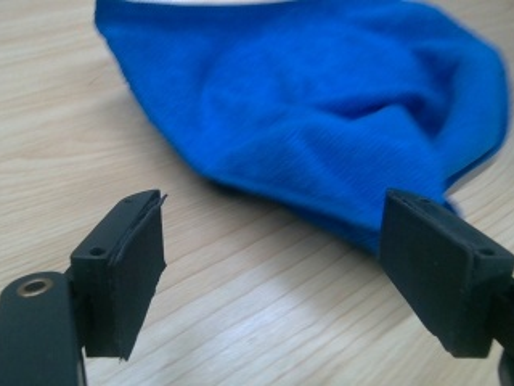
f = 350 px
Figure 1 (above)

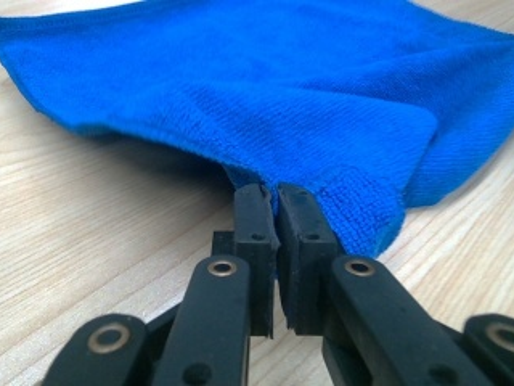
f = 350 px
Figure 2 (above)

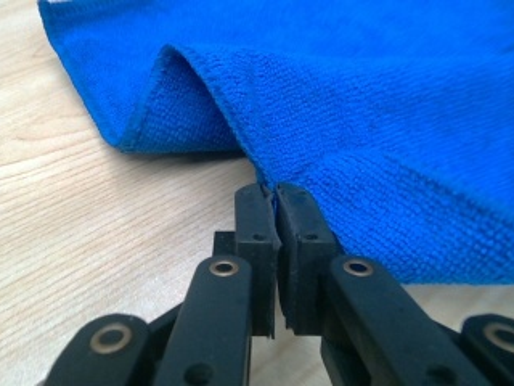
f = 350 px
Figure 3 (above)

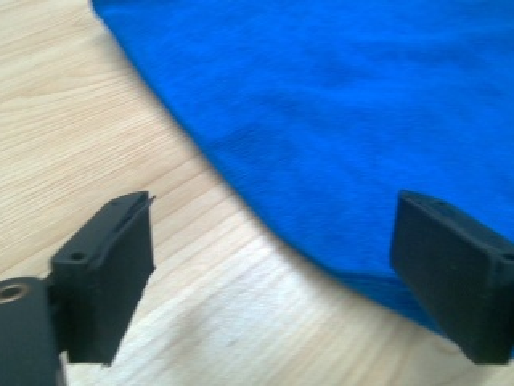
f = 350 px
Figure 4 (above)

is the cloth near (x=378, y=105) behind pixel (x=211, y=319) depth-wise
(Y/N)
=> Y
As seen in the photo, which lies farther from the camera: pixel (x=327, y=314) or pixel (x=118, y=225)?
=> That's pixel (x=327, y=314).
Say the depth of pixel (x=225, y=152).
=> I'd say 178mm.
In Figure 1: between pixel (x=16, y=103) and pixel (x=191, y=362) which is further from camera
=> It would be pixel (x=16, y=103).
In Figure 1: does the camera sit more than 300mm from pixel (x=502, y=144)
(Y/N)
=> N
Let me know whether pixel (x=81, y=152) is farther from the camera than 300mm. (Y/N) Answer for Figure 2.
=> N
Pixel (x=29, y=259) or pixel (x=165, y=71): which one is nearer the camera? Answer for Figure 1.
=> Pixel (x=29, y=259) is nearer.
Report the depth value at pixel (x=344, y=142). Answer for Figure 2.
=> Its depth is about 150mm.
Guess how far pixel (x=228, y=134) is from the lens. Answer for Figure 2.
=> I'd say 132mm.
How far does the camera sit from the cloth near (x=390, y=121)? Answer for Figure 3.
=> Looks like 137mm.
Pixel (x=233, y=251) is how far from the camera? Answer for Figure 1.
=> Approximately 167mm.
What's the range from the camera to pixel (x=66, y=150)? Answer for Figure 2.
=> That's 176mm.
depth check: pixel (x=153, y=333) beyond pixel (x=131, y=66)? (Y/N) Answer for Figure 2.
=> N
